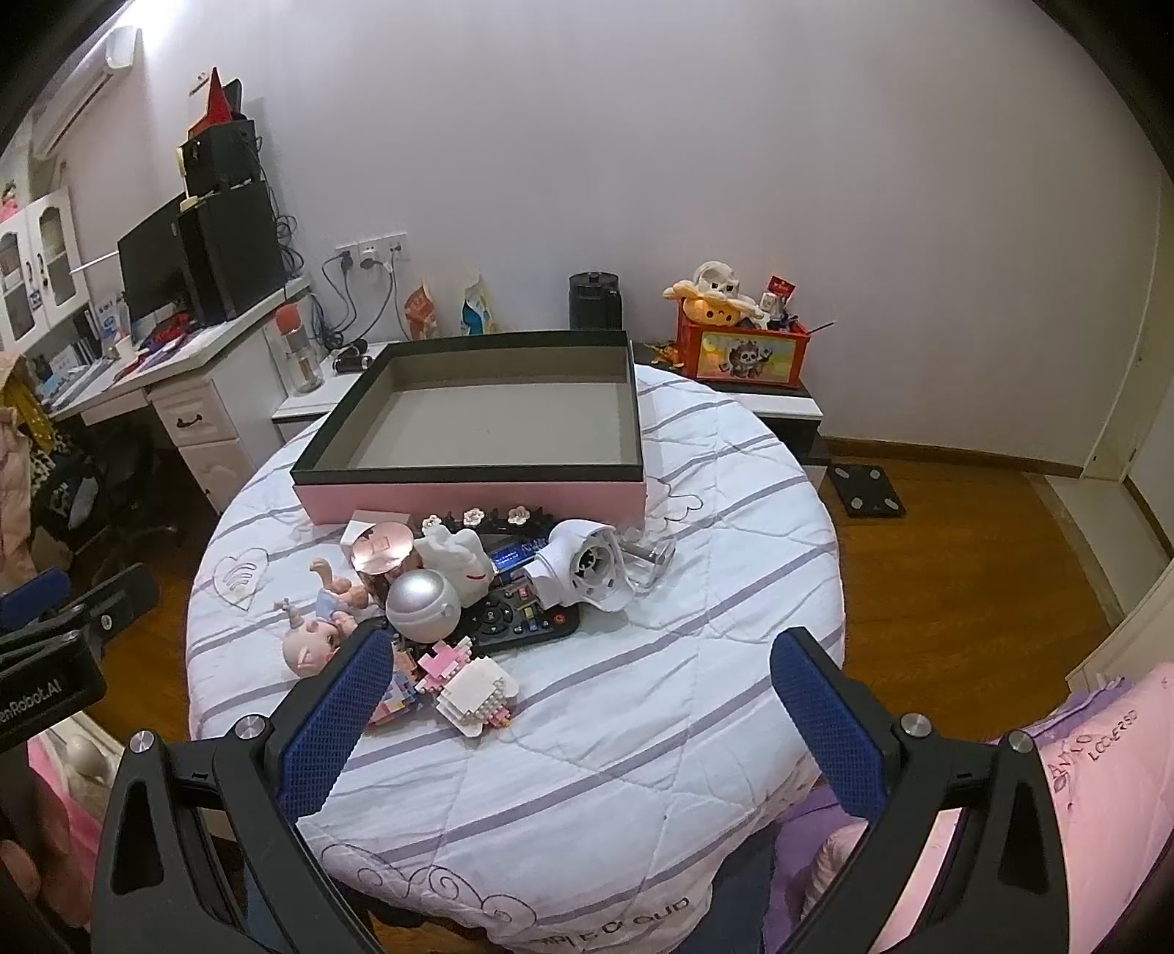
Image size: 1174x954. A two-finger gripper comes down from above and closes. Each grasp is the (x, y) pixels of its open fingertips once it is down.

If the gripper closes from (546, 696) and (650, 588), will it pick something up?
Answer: No

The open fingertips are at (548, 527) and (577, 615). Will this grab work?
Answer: Yes

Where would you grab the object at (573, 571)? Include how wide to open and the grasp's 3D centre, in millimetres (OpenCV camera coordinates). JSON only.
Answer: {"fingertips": [[511, 564], [643, 567]], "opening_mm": 82, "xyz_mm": [-1, 39, 276]}

